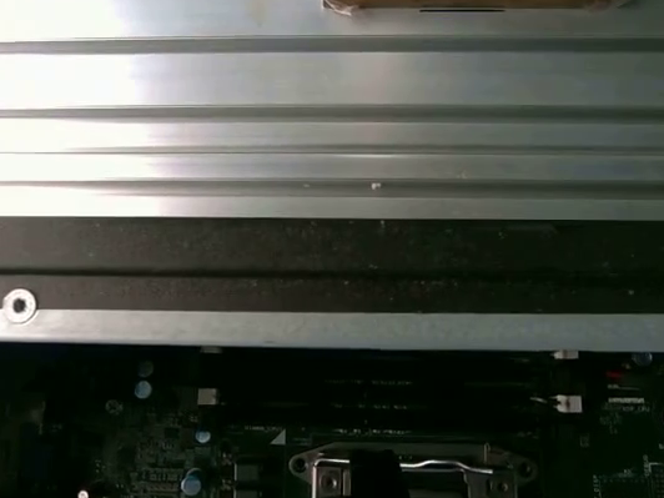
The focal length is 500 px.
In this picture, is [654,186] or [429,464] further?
[654,186]

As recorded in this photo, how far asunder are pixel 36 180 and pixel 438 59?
22.1 cm

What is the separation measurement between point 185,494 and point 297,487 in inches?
1.87

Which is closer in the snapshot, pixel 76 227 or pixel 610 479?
pixel 76 227

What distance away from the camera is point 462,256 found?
2.78 inches

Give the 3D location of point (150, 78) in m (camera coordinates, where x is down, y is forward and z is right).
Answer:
(-0.092, 0.259, -0.097)

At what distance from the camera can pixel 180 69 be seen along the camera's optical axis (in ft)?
0.852

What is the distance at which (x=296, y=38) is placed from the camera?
262 millimetres

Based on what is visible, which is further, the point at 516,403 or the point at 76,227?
the point at 516,403

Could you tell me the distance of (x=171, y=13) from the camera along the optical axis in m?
0.264

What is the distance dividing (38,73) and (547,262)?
0.284 metres

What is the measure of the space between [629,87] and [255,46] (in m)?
0.198

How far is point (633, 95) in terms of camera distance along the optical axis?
26.0 centimetres

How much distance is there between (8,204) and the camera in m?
0.251

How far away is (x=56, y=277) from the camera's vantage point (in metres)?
0.071

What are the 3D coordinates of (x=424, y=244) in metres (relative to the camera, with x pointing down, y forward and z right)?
(-0.001, 0.071, 0.013)

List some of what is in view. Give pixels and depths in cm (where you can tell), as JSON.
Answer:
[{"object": "cover", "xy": [408, 476]}, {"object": "case wall", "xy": [315, 265], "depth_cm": 7.0}]

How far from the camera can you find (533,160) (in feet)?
0.838
